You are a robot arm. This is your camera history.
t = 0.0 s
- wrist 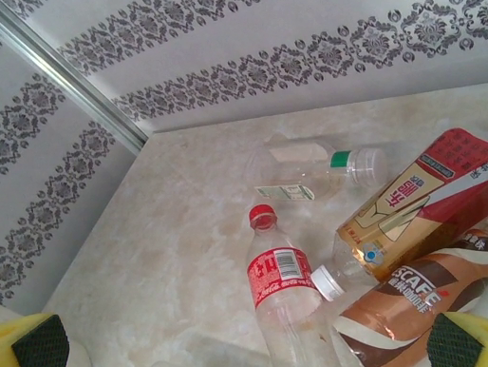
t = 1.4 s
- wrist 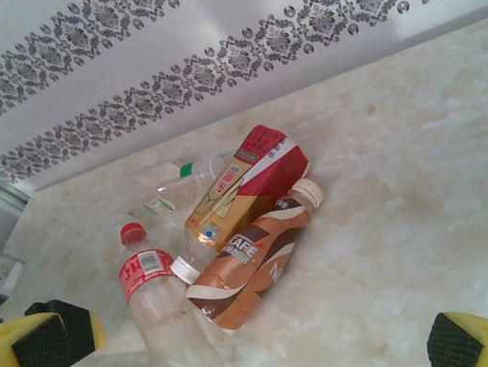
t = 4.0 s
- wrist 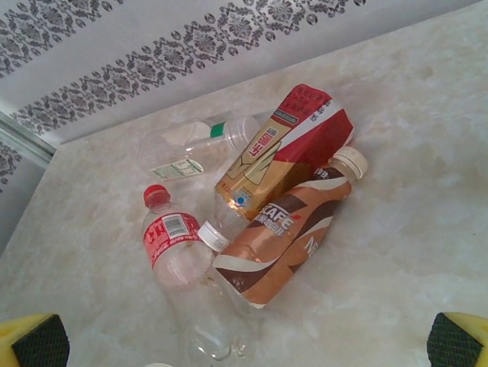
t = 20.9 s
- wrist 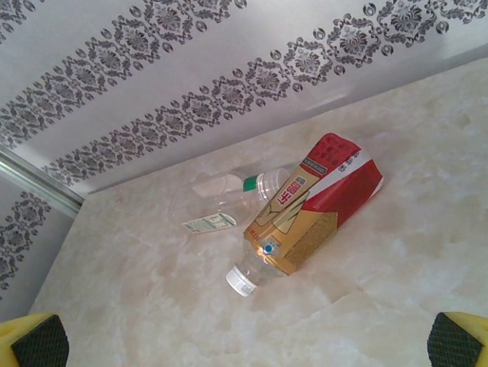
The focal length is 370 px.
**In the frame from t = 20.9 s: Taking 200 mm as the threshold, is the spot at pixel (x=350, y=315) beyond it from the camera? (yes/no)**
yes

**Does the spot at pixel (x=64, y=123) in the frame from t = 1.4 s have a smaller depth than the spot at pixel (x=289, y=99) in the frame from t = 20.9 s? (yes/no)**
no

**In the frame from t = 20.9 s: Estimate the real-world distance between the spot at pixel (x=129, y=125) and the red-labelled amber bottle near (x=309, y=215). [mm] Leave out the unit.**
400

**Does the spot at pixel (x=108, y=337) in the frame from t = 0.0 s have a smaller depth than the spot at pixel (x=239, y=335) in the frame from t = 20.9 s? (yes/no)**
no

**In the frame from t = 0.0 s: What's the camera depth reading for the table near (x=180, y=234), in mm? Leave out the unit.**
554

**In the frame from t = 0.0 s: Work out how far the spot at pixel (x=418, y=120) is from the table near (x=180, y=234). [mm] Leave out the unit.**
354

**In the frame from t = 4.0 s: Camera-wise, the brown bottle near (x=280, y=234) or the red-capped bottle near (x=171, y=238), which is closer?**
brown bottle

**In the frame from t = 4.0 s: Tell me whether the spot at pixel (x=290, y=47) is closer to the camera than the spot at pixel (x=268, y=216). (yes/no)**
no

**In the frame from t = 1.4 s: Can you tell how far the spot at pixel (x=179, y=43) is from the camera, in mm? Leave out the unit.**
502

